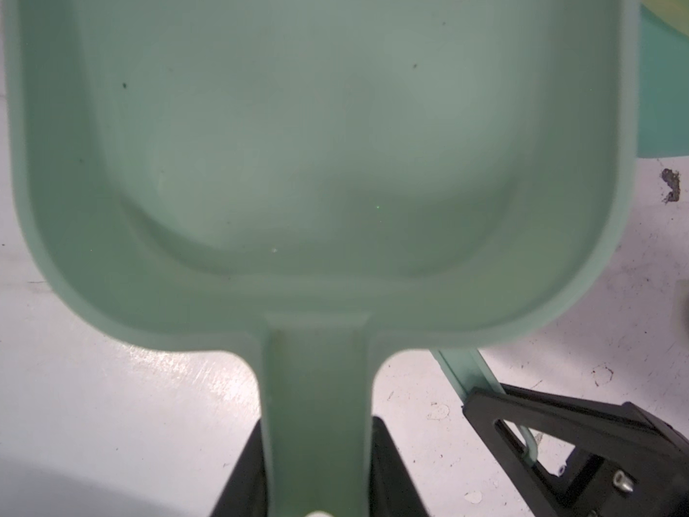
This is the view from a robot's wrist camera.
point (474, 392) depth = 18.3 cm
the green dustpan at (318, 140)/point (667, 446) farther from lens = point (667, 446)
measured depth of point (431, 128) = 9.6 cm
how much farther point (268, 37) is than point (249, 504) = 2.3 cm
measured depth of point (224, 112) = 9.2 cm
point (368, 386) depth (from camera) = 7.4 cm
point (368, 386) distance from the green dustpan at (318, 140) = 6.4 cm
